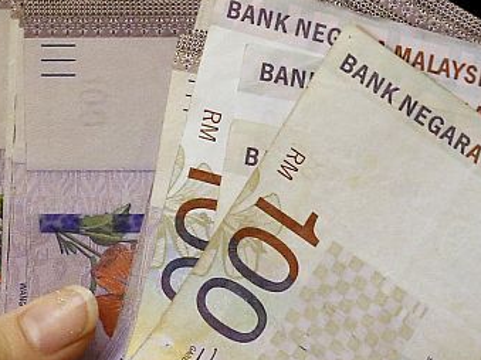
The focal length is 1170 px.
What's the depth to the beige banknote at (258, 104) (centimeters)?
23.9
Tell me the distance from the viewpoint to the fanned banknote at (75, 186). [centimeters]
24.7
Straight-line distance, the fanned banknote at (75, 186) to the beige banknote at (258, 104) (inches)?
1.6
